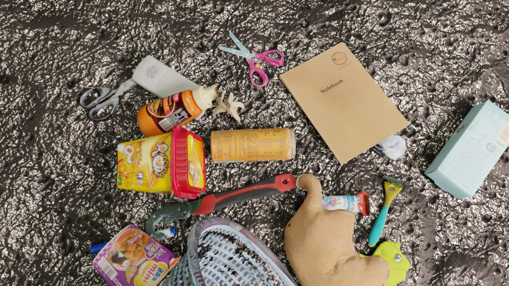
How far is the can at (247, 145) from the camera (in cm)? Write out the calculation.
Edges: (210, 147), (295, 143)
Physical size across the line of sight ≈ 15.1 cm
Apparent size = √((295 − 210)² + (147 − 143)²) = 85 px
Focal length ≈ 360 px
Depth = focal length × physical size ÷ apparent size = 360 × 15.1 ÷ 85 = 64.0 cm
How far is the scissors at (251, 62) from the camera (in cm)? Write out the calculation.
Edges: (218, 45), (266, 84)
Physical size across the line of sight ≈ 11.9 cm
Apparent size = √((266 − 218)² + (84 − 45)²) = 62 px
Depth = focal length × physical size ÷ apparent size = 360 × 11.9 ÷ 62 = 69.1 cm
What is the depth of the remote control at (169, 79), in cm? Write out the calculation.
Edges: (142, 59), (192, 89)
Physical size across the line of sight ≈ 10.9 cm
Apparent size = √((192 − 142)² + (89 − 59)²) = 58 px
Depth = focal length × physical size ÷ apparent size = 360 × 10.9 ÷ 58 = 67.7 cm
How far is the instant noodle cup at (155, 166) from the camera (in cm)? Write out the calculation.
Edges: (117, 163), (205, 163)
Physical size across the line of sight ≈ 14.8 cm
Apparent size = 205 − 117 = 88 px
Depth = focal length × physical size ÷ apparent size = 360 × 14.8 ÷ 88 = 60.5 cm
